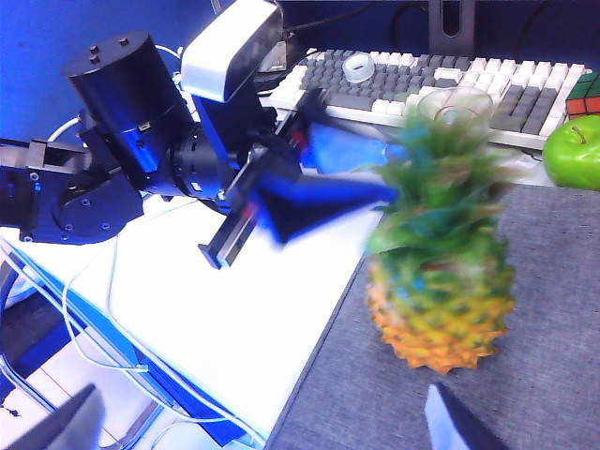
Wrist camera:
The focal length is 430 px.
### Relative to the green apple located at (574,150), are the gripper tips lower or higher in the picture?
lower

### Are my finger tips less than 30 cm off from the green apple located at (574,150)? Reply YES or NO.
NO

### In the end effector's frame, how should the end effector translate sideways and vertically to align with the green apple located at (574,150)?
right by 27.0 cm; down by 7.9 cm

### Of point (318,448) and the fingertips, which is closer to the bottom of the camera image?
point (318,448)

